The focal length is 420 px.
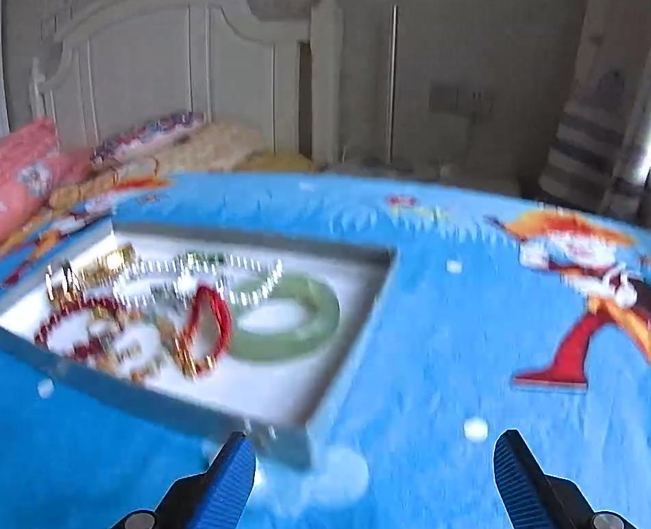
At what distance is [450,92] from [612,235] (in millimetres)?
792

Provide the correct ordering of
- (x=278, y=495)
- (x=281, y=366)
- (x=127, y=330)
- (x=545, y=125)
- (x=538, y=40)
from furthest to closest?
(x=545, y=125)
(x=538, y=40)
(x=127, y=330)
(x=281, y=366)
(x=278, y=495)

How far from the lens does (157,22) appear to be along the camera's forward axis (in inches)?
48.25

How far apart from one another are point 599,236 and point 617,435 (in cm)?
29.8

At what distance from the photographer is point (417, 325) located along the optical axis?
0.27 m

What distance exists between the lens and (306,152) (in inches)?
49.96

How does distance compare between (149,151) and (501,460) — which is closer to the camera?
(501,460)

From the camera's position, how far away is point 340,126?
1.22 meters

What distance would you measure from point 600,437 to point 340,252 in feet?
0.70

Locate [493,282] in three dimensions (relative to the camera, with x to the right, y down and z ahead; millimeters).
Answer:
(130, 12, 312)

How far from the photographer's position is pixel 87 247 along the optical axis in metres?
0.36

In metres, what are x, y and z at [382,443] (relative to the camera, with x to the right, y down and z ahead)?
(0.026, 0.085, 0.187)

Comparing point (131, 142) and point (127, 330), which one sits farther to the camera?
point (131, 142)

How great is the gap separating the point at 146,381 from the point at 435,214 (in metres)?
0.33

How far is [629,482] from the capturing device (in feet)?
0.48

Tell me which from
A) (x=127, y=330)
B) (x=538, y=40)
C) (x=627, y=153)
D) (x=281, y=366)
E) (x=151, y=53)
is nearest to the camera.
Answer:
(x=281, y=366)

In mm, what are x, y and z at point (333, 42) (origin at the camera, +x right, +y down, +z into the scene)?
(5, -631, 1078)

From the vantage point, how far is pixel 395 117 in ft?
3.77

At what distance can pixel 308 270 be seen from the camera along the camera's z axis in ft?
1.05

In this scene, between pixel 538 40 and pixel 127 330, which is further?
pixel 538 40

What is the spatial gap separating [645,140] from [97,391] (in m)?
0.70

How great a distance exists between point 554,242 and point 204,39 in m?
1.26

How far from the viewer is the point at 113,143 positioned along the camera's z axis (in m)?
1.08
